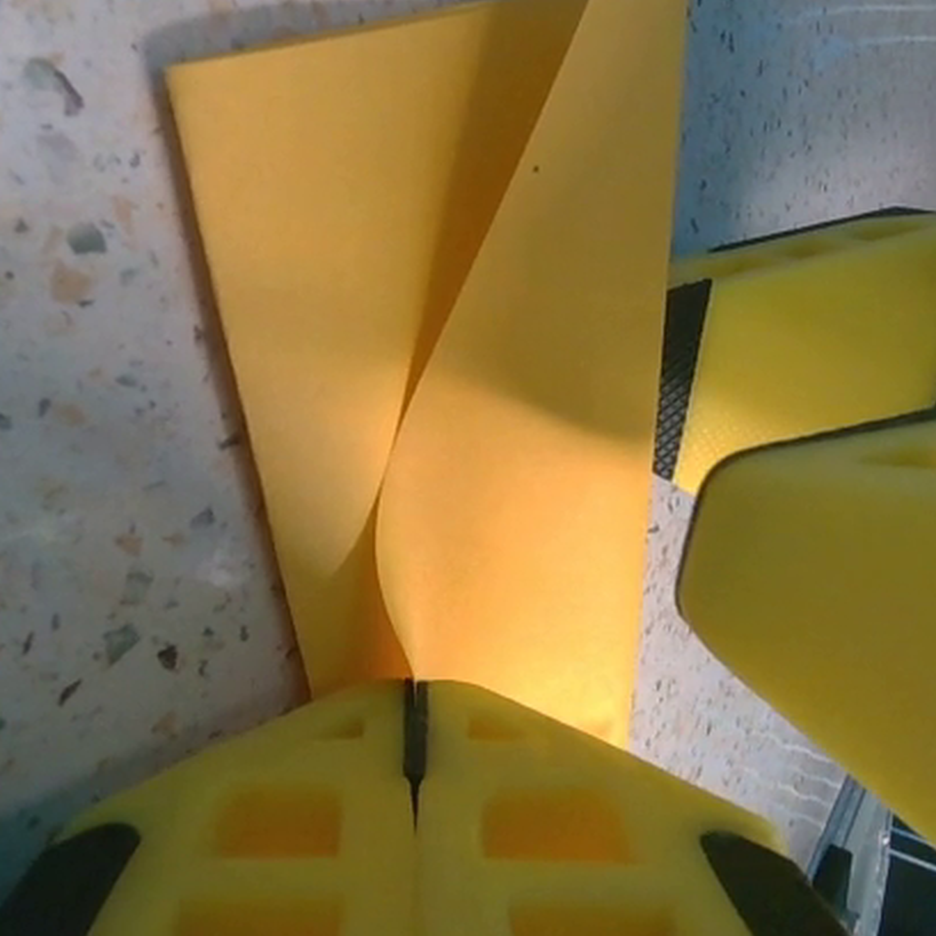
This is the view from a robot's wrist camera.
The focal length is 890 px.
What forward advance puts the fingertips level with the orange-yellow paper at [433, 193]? 2.1 centimetres.
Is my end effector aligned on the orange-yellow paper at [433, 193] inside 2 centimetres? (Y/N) N.
